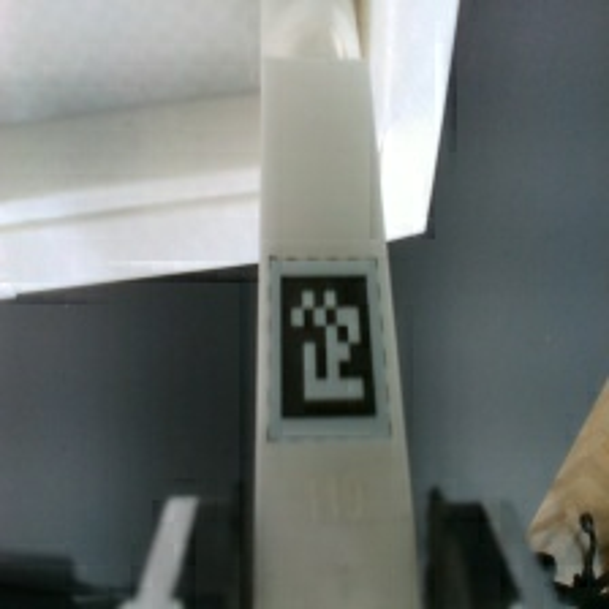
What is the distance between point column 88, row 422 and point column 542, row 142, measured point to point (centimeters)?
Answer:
Roughly 27.9 centimetres.
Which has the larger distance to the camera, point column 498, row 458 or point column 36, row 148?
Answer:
Point column 498, row 458.
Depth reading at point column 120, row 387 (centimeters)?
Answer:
Roughly 26.6 centimetres.
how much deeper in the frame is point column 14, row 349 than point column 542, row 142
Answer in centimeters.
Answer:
Roughly 4.7 centimetres.
